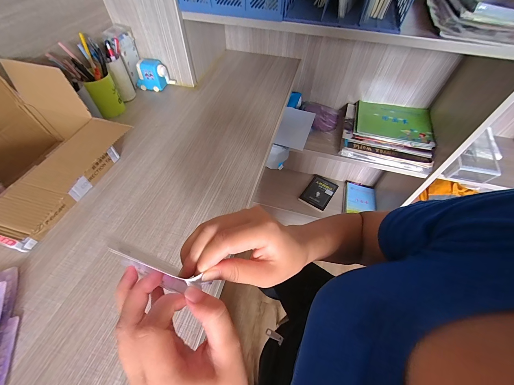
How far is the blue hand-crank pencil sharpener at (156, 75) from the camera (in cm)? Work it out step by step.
Edges: (136, 83), (176, 83)
Real span ≈ 11.8 cm
Span in the image = 176 − 136 = 40 px
Focal length ≈ 220 px
Distance = focal length × real span / span in the image = 220 × 11.8 / 40 = 64.9 cm
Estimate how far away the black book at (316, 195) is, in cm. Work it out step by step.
Edges: (327, 179), (310, 205)
Real span ≈ 16.9 cm
Span in the image = √((327 − 310)² + (205 − 179)²) = 31 px
Distance = focal length × real span / span in the image = 220 × 16.9 / 31 = 119.9 cm
